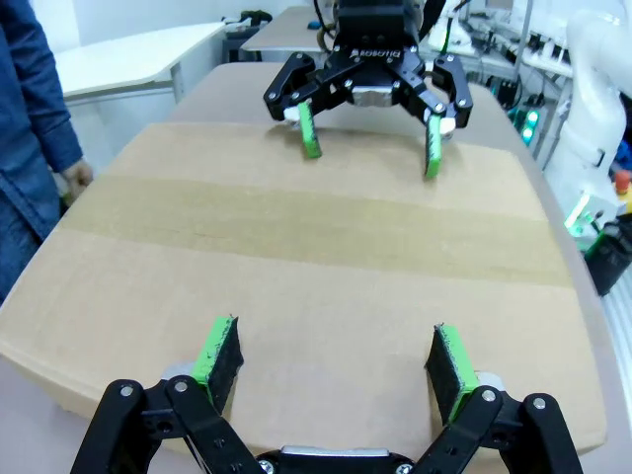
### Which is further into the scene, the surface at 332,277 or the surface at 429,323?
the surface at 332,277

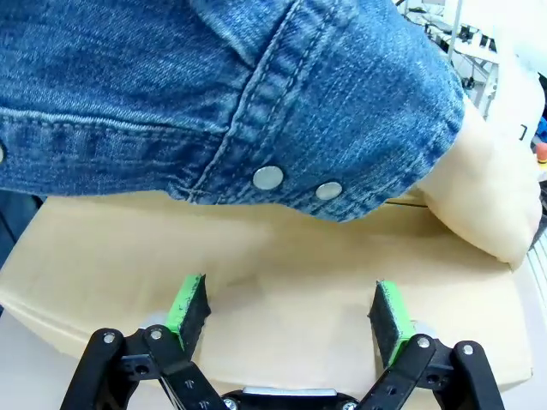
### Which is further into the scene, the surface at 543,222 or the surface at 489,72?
the surface at 489,72

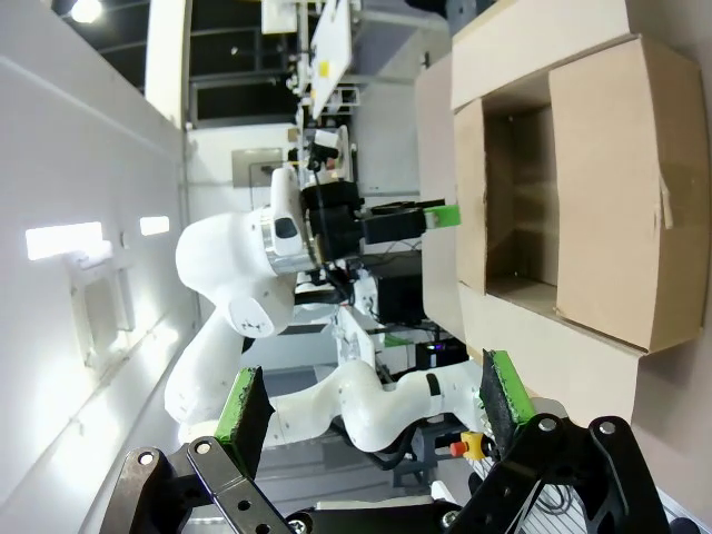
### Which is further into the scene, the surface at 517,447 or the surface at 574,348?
the surface at 574,348

